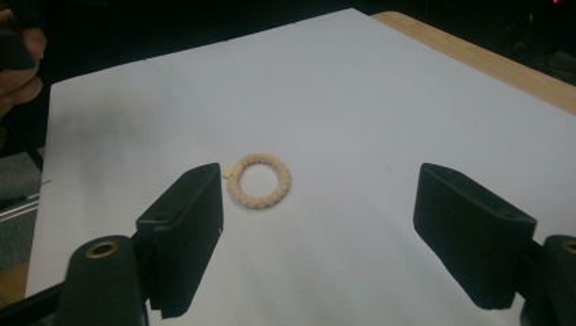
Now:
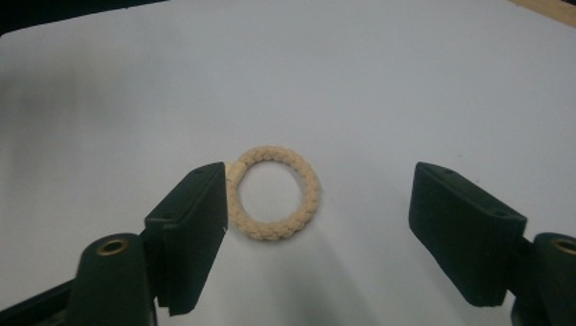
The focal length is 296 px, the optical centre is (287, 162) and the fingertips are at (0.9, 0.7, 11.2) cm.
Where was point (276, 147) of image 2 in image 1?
[263, 154]
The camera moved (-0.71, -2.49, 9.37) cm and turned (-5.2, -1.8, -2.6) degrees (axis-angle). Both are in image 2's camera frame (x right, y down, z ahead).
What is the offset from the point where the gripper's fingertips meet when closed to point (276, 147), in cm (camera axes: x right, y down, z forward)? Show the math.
Same point in image 1: (263, 154)
Lens distortion: small
Corrected for the turn = (263, 154) rotated by (5.2, 1.8, 2.6) degrees = (273, 126)
Parallax in y = 126 - 147 = -21 px
Pixels from centre = 126 - 162 = -36 px
Depth = (focal length * move down - pixels from centre * move ahead) / parallax = (296 * (-2.49) - (-36) * 9.37) / (-21) = (-737.04 - (-337.32)) / (-21) = -399.72 / (-21) = 19.0 cm
Right of the camera = (x - centre x) * depth / focal length = (276 - 287) * 19.0 / 296 = -0.7 cm
Down from the camera = (y - centre y) * depth / focal length = (147 - 162) * 19.0 / 296 = -1.0 cm
Offset = (right, down, depth) - fingertips = (-0.7, -1.0, 19.0) - (0.9, 0.7, 11.2) = (-1.6, -1.7, 7.8) cm
Between the fingers? no
